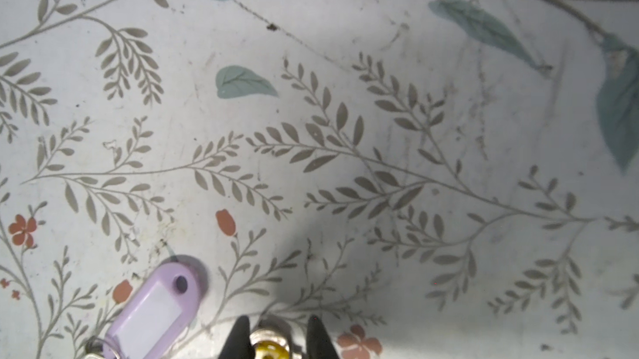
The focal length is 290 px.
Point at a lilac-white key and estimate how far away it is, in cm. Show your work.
Pixel: (161, 309)
Endpoints: (128, 302), (174, 341)
Size in pixels = sqrt((174 - 128)^2 + (341 - 302)^2) = 60 px
True size ≈ 2.2 cm
Distance = focal length * true size / size in pixels = 290 * 2.2 / 60 = 10.6 cm
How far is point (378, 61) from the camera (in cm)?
10.1
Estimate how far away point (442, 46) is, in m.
0.099
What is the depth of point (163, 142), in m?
0.111
